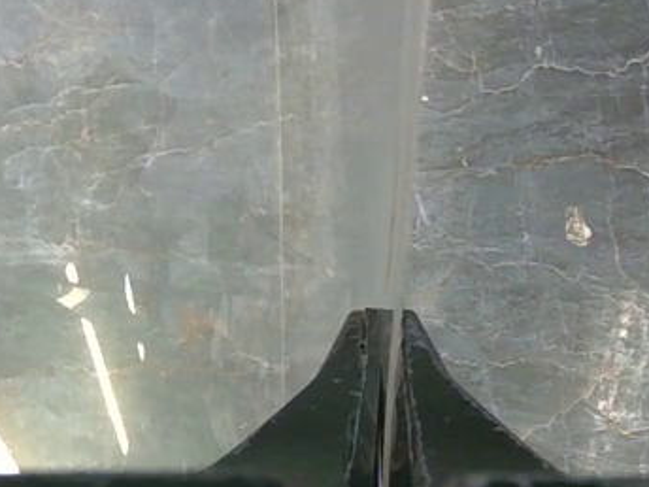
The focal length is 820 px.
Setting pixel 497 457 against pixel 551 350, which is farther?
pixel 551 350

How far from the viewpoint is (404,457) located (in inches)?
3.18

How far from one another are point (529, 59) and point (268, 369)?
125 millimetres

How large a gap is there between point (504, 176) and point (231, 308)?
9.8 cm

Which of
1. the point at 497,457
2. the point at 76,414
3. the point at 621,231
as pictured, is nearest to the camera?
the point at 497,457

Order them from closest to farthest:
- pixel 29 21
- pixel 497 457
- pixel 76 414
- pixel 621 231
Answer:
pixel 497 457 < pixel 621 231 < pixel 29 21 < pixel 76 414

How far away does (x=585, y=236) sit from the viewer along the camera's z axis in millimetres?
201

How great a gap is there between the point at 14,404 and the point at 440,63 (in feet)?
0.697

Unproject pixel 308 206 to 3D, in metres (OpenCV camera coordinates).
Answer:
(-0.004, -0.010, 0.233)

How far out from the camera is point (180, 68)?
0.236 m

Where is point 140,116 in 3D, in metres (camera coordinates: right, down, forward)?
(-0.054, -0.038, 0.247)

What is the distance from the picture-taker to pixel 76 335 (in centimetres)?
29.0

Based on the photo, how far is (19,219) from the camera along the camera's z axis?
28.3cm

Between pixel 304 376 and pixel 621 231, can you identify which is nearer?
pixel 621 231

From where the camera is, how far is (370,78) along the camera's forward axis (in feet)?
0.695

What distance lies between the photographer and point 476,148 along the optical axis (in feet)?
0.675

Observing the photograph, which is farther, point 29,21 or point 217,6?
point 29,21

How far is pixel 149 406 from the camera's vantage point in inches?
11.26

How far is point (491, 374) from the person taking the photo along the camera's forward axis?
22.6 centimetres

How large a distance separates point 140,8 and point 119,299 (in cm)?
9.5

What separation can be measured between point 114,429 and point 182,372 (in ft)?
0.142

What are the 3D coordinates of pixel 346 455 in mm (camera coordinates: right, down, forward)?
(2, 21, 81)
